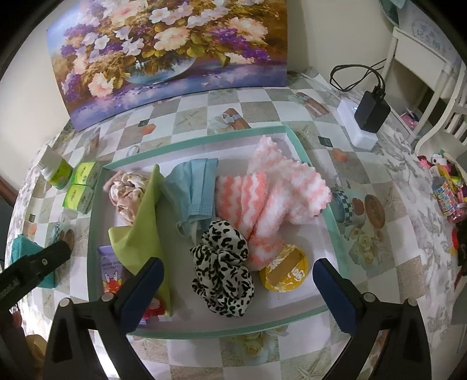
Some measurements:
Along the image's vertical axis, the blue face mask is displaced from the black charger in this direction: down.
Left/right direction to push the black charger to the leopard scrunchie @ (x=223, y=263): left.
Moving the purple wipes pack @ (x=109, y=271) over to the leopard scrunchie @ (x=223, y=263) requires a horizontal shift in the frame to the right.
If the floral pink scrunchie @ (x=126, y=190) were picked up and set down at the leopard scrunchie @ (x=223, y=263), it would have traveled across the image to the right.
